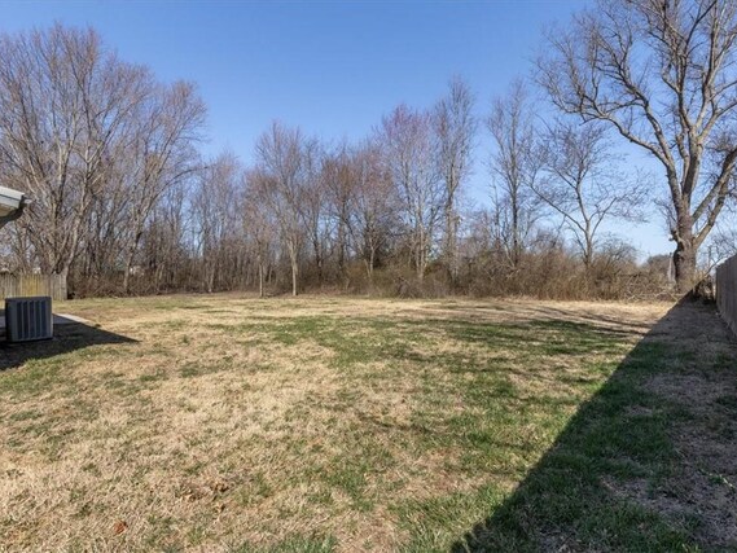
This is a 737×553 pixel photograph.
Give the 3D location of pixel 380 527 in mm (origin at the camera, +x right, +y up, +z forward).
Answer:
(57, -1219, 2308)

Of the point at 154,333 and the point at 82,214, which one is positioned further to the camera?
the point at 82,214

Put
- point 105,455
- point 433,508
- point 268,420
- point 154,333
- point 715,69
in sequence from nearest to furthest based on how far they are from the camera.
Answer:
1. point 433,508
2. point 105,455
3. point 268,420
4. point 154,333
5. point 715,69

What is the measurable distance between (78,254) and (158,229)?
8649mm

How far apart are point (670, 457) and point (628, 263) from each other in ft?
62.9

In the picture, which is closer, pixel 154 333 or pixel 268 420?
pixel 268 420

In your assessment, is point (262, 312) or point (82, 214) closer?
point (262, 312)

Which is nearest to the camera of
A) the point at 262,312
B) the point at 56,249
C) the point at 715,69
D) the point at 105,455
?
the point at 105,455

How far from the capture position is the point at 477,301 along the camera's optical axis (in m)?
19.6

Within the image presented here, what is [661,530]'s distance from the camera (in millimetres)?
2214

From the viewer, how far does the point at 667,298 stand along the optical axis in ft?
57.9

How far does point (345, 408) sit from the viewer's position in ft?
14.2

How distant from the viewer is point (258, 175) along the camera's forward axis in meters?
26.0

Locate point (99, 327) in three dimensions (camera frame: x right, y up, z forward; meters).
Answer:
(-5.81, -1.09, 10.18)

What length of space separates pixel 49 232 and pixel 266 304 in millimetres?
12930

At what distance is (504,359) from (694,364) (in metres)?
2.29

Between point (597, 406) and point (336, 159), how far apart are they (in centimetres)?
2609

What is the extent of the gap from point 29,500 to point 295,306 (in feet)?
48.1

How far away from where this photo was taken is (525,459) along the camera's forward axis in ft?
10.2

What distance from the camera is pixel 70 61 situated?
23260mm

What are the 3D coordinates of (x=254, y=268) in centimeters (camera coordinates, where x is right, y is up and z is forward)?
(-888, 61, 3696)

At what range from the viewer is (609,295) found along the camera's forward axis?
19.0 metres

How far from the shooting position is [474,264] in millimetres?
22955
